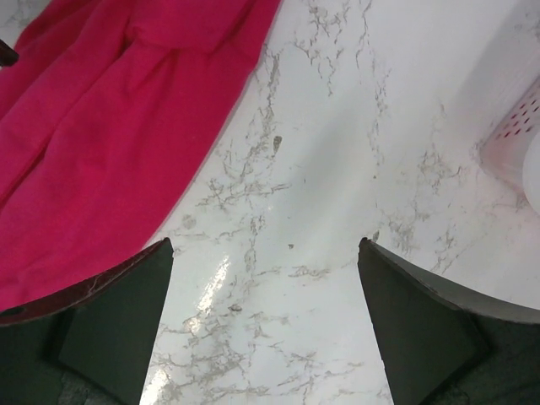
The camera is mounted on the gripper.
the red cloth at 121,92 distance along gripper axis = 15.5 cm.
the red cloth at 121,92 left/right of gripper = Left.
